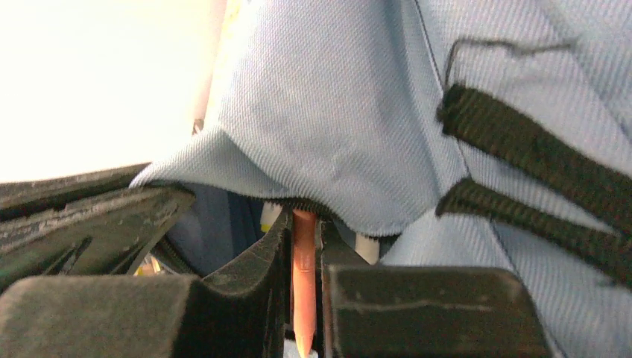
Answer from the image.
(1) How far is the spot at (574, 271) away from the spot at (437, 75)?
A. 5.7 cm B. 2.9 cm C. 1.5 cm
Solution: A.
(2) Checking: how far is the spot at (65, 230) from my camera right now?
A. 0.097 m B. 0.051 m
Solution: A.
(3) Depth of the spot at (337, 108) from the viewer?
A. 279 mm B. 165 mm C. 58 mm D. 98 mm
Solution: D.
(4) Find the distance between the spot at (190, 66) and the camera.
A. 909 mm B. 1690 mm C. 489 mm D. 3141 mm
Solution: C.
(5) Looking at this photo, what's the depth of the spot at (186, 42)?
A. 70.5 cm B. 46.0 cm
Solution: B.
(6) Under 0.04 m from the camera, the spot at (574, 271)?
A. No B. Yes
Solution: A.
